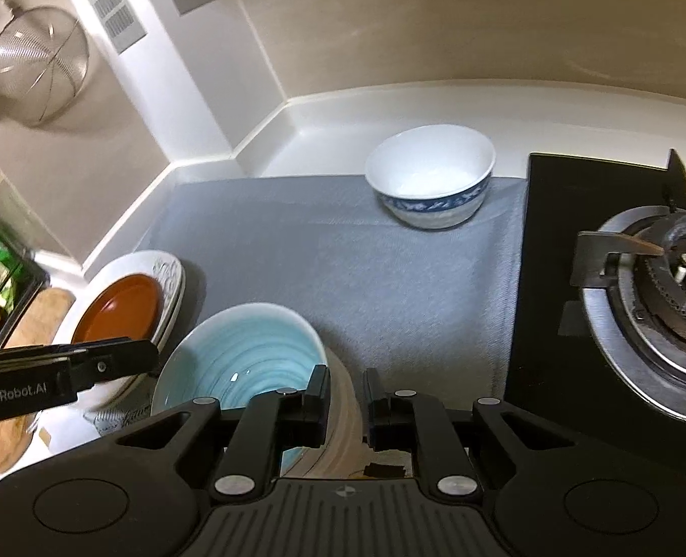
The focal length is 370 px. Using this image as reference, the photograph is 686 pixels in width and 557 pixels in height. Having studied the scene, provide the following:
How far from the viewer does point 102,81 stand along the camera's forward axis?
412 millimetres

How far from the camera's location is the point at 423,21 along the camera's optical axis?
37.8cm

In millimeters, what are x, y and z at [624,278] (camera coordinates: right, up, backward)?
(213, 2, -227)

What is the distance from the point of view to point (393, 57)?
0.435 meters

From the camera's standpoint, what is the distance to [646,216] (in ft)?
0.848

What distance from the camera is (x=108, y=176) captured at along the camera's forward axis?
462 millimetres

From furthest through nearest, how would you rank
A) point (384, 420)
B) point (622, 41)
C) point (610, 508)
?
point (622, 41)
point (384, 420)
point (610, 508)

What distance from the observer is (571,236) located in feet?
0.923

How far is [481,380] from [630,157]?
325 millimetres

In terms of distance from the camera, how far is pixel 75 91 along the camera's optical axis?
370mm

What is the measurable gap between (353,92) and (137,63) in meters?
0.312

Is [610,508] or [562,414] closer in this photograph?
[610,508]

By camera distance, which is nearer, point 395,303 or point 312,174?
point 395,303

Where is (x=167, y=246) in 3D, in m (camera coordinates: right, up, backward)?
(-0.236, 0.044, -0.468)

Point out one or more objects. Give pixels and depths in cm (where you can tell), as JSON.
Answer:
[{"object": "white embossed plate", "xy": [168, 266], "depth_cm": 39.5}, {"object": "turquoise swirl bowl", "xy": [245, 358], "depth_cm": 24.9}, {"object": "blue band", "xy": [433, 204]}, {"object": "orange plate", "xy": [115, 310], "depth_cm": 40.5}, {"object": "wire strainer", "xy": [38, 60]}]

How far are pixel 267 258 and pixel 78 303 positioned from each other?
0.916 ft

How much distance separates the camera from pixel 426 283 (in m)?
0.303

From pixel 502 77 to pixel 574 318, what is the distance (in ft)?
1.063
